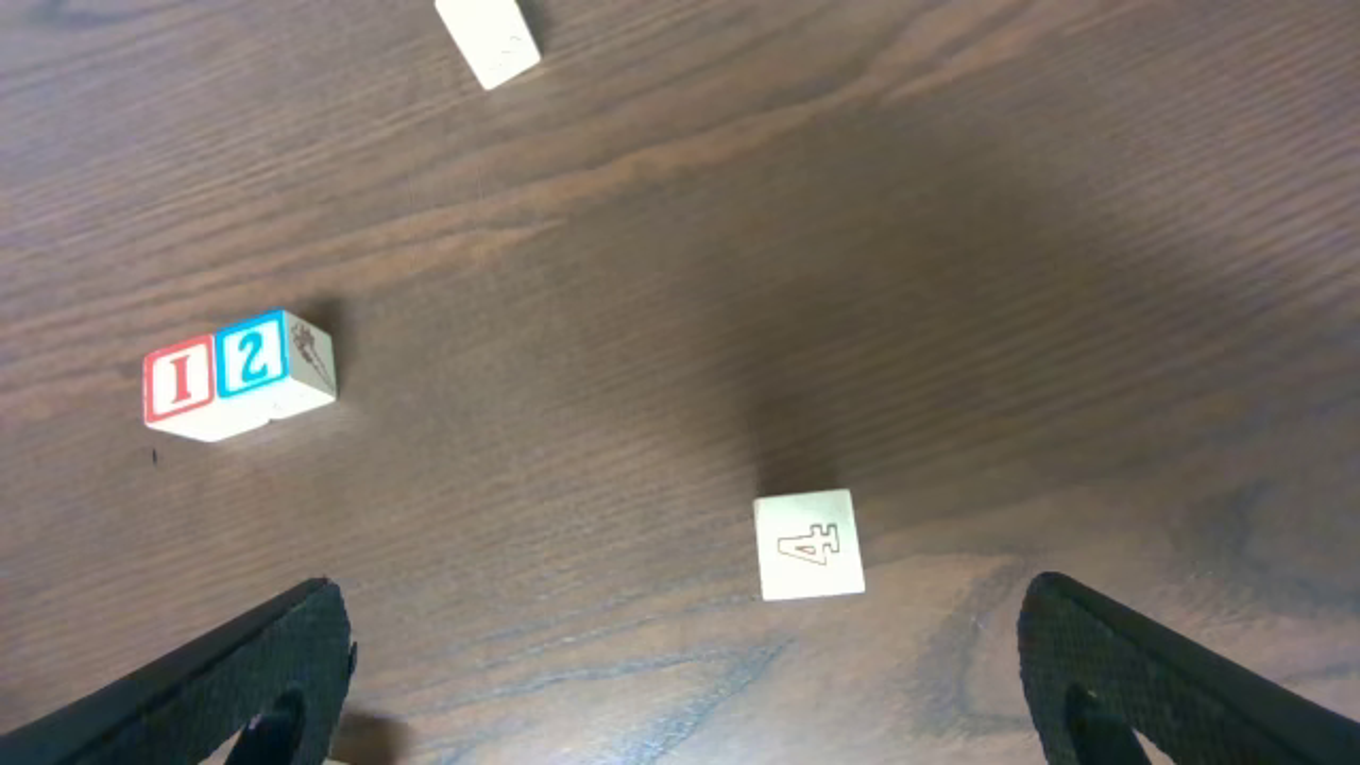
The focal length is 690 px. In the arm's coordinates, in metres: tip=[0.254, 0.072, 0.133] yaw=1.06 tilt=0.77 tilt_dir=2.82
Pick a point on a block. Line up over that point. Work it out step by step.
Block: at (804, 521)
Where the gripper would land: (752, 623)
Gap right in the picture ≈ 0.019 m
Gap up in the picture ≈ 0.030 m
Picture right, in the arm's axes = (cos(yaw), sin(yaw)) = (cos(1.06), sin(1.06)) = (0.489, 0.872)
Picture up, in the arm's axes = (-sin(yaw), cos(yaw)) = (-0.872, 0.489)
Move = gap right × picture right + gap up × picture up = 0.019 × (0.489, 0.872) + 0.030 × (-0.872, 0.489) = (-0.017, 0.031) m
Target = tip + move = (0.254, 0.072) + (-0.017, 0.031) = (0.237, 0.103) m
Distance to move = √((-0.017)² + 0.031²) = 0.035 m
Already lined up (within 0.02 m)? 0.035 ≥ 0.02, so no
